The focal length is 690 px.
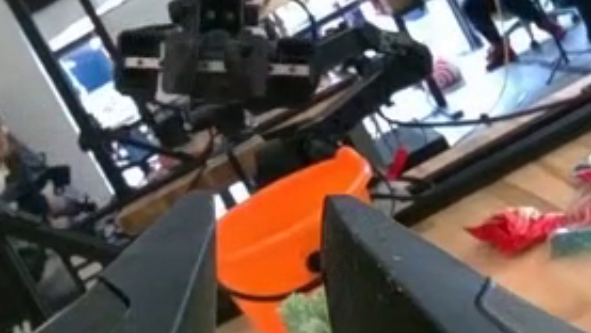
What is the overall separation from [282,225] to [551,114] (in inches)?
14.86

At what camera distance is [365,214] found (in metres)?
0.099

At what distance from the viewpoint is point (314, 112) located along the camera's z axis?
812mm

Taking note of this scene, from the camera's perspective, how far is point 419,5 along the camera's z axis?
432.9cm

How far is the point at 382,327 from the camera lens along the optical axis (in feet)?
0.280

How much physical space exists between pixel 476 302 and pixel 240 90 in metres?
0.556

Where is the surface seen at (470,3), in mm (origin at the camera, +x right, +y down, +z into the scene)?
(1021, -970, 4187)

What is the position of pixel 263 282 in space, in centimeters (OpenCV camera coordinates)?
(-2.5, 8.5, 52.0)

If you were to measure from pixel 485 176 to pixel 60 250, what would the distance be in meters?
0.478

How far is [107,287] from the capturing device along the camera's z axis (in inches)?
2.88

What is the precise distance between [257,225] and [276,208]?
24 mm

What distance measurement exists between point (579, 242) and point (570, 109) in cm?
30.2

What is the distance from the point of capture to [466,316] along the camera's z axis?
7.1 cm

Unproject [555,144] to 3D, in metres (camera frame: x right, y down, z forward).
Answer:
(0.280, -0.026, 0.792)

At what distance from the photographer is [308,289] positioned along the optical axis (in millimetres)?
526

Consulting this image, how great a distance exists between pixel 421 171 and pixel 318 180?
31.2 centimetres

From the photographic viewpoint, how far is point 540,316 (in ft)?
0.237

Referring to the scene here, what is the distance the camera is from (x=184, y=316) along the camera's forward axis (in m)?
0.067
